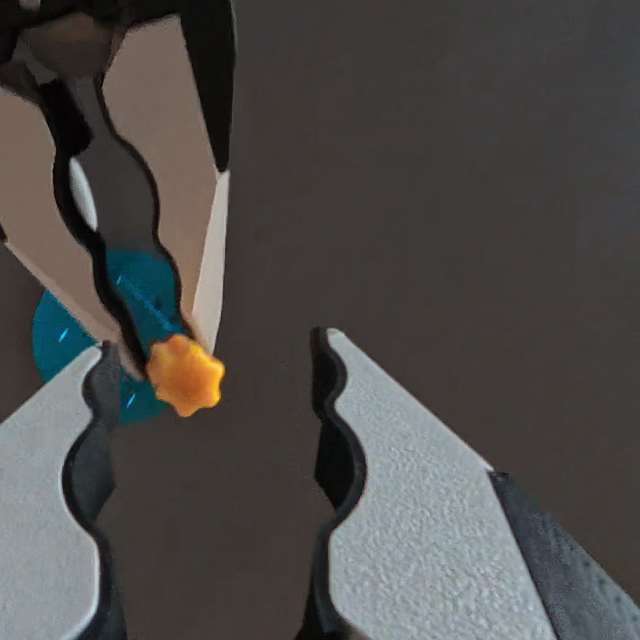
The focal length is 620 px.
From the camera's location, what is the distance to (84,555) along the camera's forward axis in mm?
73

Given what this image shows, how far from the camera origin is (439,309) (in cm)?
34.0

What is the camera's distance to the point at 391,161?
1.055ft

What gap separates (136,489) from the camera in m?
0.293

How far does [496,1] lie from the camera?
0.329 metres

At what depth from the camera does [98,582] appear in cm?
6.9

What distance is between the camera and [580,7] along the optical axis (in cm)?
34.4

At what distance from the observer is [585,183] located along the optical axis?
0.359 m

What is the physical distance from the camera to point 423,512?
0.087 m
